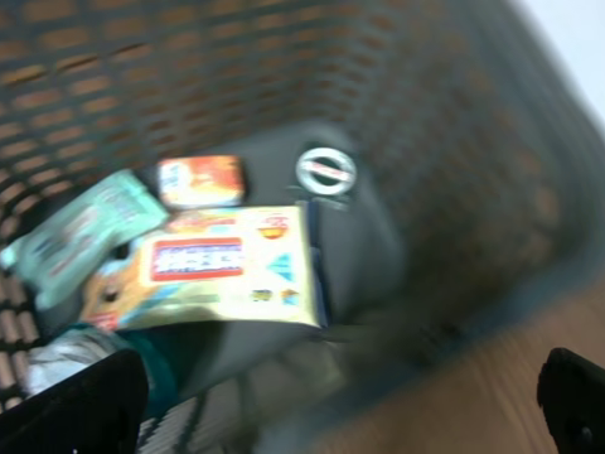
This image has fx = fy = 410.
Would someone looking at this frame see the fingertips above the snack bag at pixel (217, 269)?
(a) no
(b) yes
a
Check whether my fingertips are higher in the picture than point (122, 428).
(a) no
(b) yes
b
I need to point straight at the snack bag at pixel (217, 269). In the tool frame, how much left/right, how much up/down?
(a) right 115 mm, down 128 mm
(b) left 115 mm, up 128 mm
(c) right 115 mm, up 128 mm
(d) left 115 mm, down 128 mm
d
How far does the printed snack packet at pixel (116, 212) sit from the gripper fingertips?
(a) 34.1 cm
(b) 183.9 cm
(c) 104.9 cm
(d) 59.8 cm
a
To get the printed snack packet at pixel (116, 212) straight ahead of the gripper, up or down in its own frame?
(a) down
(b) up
a
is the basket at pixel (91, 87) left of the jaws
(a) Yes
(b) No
a
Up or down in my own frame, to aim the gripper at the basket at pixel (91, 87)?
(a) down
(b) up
b
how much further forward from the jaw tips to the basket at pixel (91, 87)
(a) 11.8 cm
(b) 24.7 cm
b
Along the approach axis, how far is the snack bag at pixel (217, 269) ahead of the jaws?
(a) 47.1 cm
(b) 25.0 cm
b
